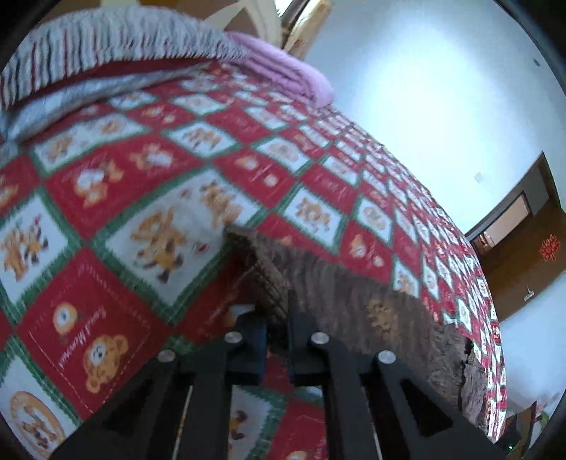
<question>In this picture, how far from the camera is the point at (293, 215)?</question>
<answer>Approx. 0.255 metres</answer>
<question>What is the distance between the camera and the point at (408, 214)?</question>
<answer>Approx. 0.498 metres</answer>
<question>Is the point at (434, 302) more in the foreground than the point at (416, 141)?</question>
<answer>Yes</answer>
